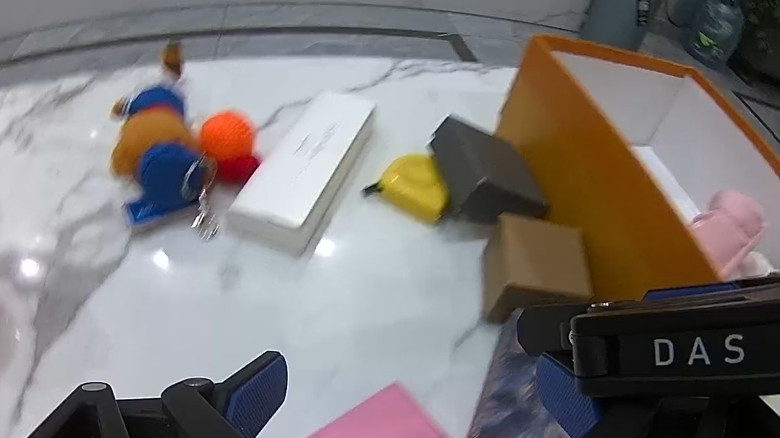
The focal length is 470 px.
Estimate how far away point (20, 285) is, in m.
0.234
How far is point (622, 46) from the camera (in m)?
1.555
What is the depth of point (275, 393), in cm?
12.7
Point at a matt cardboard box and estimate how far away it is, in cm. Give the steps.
Pixel: (532, 261)
Edge pixels: (483, 267), (588, 267)
Size in pixels = 588 - 483 = 105 px
Real size ≈ 6.8 cm
Depth = focal length × real size / size in pixels = 470 × 6.8 / 105 = 30.4 cm
